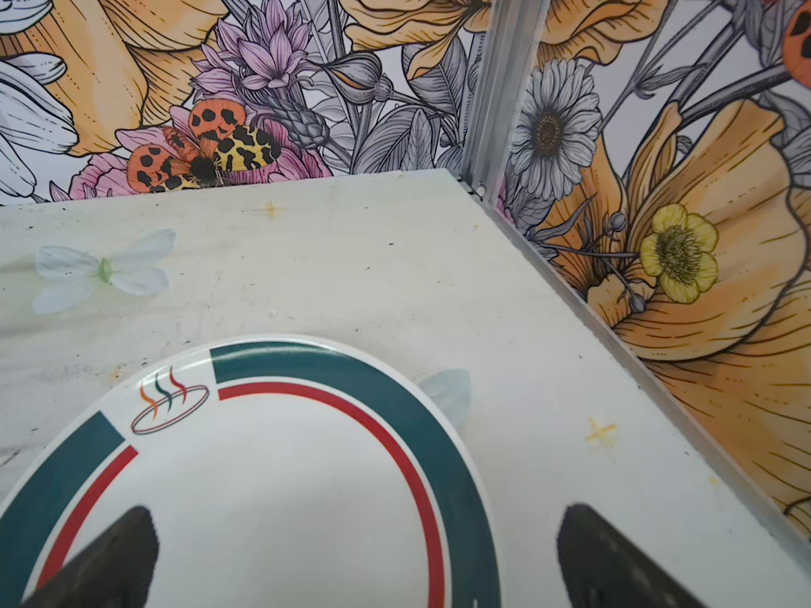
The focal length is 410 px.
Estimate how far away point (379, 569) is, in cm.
15.2
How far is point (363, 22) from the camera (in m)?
0.388
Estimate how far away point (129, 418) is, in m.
0.184
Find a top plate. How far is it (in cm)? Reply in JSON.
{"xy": [297, 469], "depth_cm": 18.3}
